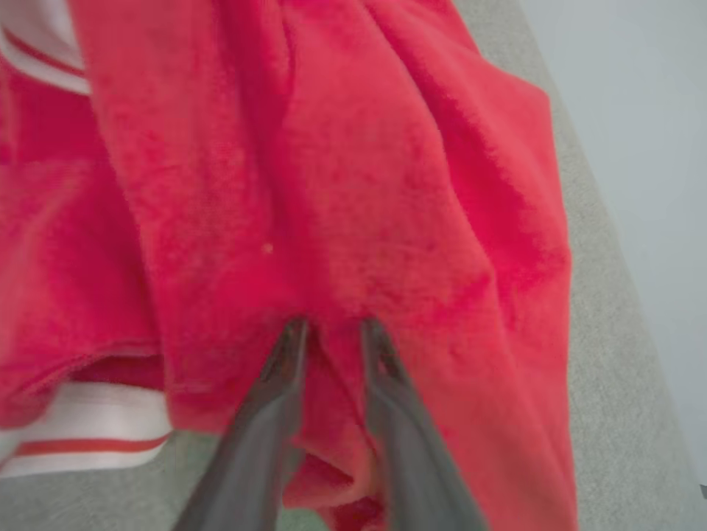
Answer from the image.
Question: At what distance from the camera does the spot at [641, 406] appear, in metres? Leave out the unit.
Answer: 0.227

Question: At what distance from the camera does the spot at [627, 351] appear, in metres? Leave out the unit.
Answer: 0.226

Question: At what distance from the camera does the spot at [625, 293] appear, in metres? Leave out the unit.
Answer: 0.233

